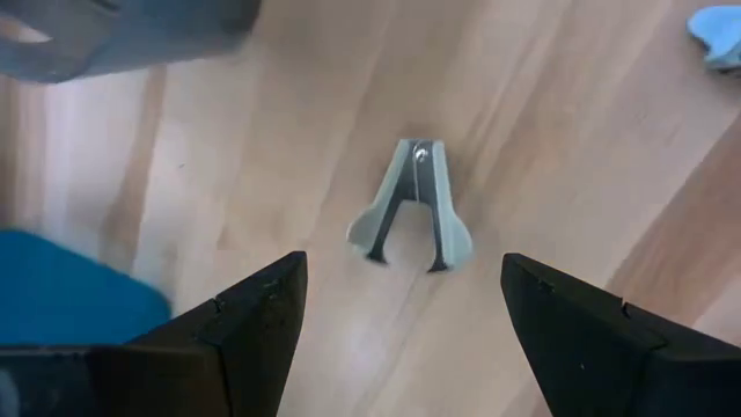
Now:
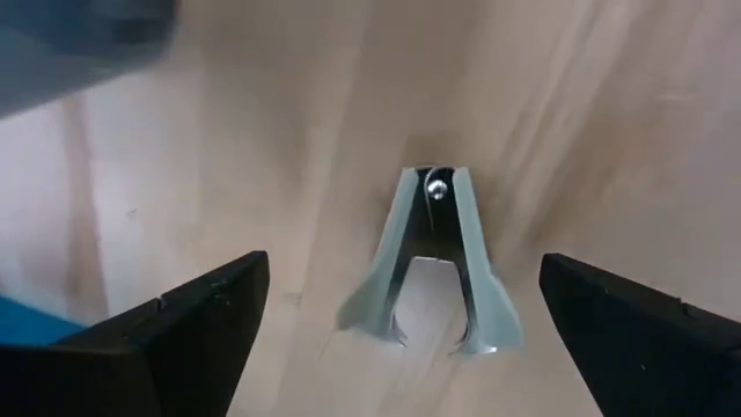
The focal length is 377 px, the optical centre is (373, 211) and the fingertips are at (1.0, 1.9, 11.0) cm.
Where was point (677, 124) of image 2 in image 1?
[574, 128]
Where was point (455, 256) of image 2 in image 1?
[430, 201]
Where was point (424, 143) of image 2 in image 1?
[414, 124]
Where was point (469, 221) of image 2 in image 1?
[441, 177]
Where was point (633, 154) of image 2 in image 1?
[548, 146]
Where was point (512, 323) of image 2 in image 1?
[467, 248]
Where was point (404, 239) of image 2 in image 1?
[396, 188]
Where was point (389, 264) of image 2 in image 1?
[384, 205]
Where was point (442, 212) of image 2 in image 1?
[424, 170]
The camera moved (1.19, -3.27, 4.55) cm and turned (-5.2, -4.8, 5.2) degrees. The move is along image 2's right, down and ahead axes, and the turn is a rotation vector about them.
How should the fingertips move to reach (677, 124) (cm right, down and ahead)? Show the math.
Match in image 1: (574, 128)
Lens distortion: small
With the camera's turn undone = (574, 128) rotated by (5.2, 4.8, -5.2) degrees = (612, 65)
Shift in x = 612 − 677 = -65 px
Pixels from centre = 612 − 373 = 239 px
Depth = (focal length × move right − pixels from centre × move ahead) ÷ shift = (377 × 1.19 − 239 × 4.55) ÷ (-65) = (448.63 − 1087.45) ÷ (-65) = -638.82 ÷ (-65) = 9.8 cm
Right of the camera ≈ 8.1 cm
Down from the camera ≈ -2.3 cm
Offset = (right, down, depth) − fingertips = (8.1, -2.3, 9.8) − (1.0, 1.9, 11.0) = (7.1, -4.2, -1.2) cm
Would the fingertips close on that exact spot? no
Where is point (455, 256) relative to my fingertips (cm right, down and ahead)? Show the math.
Match in image 1: (430, 201)
Lens distortion: small
With the camera's turn undone = (430, 201) rotated by (5.2, 4.8, -5.2) degrees = (461, 159)
Shift in y = 159 − 256 = -97 px
Pixels from centre = 159 − 211 = -52 px
Depth = (focal length × move down − pixels from centre × move ahead) ÷ shift = (377 × (-3.27) − (-52) × 4.55) ÷ (-97) = (-1232.79 − (-236.6)) ÷ (-97) = -996.19 ÷ (-97) = 10.3 cm
Right of the camera = (x − centre x) × depth ÷ focal length = (455 − 373) × 10.3 ÷ 377 = 2.2 cm
Down from the camera = (y − centre y) × depth ÷ focal length = (256 − 211) × 10.3 ÷ 377 = 1.2 cm
Offset = (right, down, depth) − fingertips = (2.2, 1.2, 10.3) − (1.0, 1.9, 11.0) = (1.2, -0.7, -0.7) cm
Would the fingertips close on that exact spot? yes
